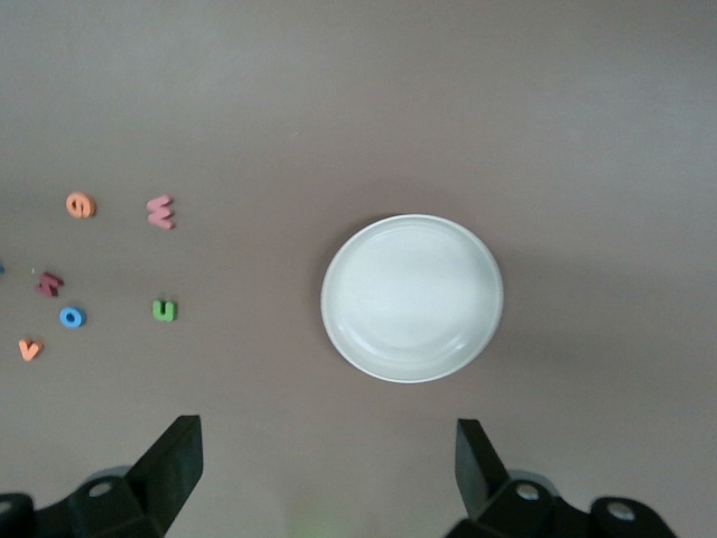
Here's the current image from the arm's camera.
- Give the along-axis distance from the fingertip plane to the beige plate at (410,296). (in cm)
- 33.3 centimetres
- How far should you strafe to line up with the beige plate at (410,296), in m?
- 0.070 metres right
